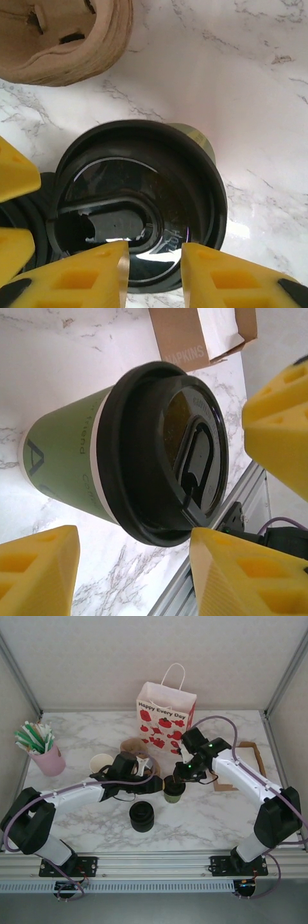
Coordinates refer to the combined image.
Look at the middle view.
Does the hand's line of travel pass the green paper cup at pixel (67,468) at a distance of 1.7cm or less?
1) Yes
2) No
2
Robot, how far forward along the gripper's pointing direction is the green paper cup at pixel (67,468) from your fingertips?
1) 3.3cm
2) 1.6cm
1
